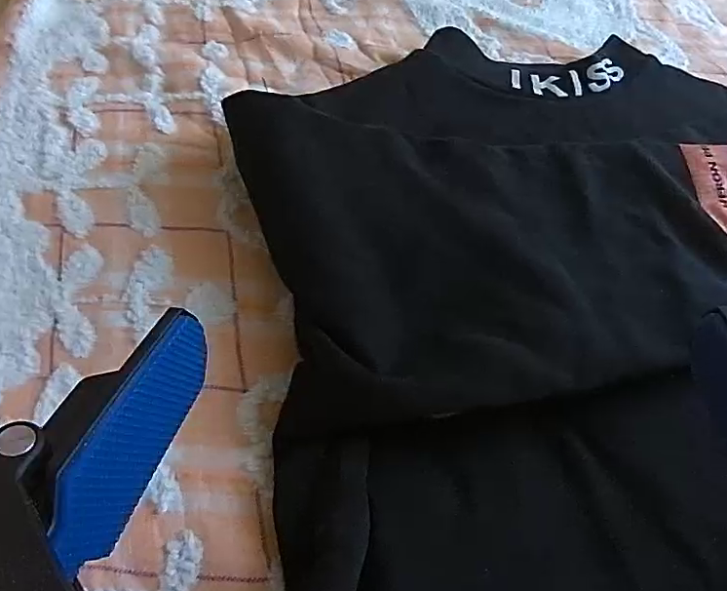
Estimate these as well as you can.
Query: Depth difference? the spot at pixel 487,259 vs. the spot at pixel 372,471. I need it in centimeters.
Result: about 4.3 centimeters
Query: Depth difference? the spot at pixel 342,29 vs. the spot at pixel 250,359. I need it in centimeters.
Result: about 12.6 centimeters
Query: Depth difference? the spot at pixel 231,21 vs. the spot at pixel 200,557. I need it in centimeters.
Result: about 16.6 centimeters
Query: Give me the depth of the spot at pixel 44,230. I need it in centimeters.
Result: about 25.0 centimeters
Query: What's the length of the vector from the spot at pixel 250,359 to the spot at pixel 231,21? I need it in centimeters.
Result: about 23.2 centimeters
